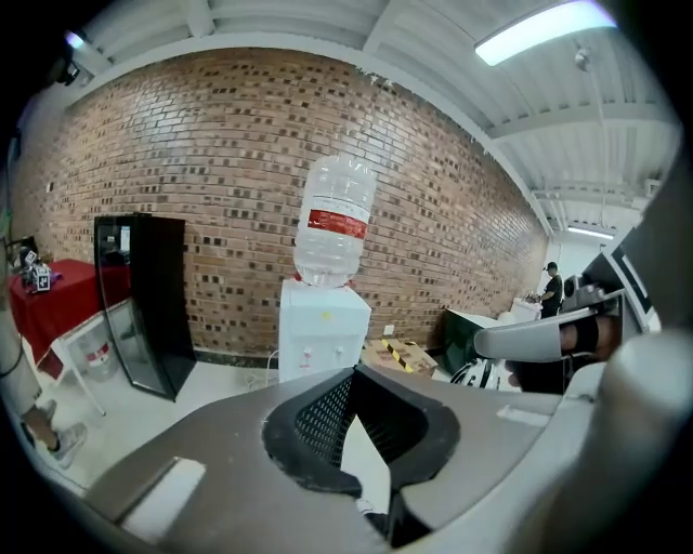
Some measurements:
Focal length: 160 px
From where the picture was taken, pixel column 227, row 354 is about 96.8 cm away.
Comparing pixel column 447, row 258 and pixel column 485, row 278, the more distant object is pixel column 485, row 278.
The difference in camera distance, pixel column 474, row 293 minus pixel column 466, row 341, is 42.6 cm.
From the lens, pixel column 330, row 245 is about 47.2 cm away.
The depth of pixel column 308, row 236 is 47.4 cm.
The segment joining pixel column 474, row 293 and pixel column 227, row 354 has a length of 243.2 cm.
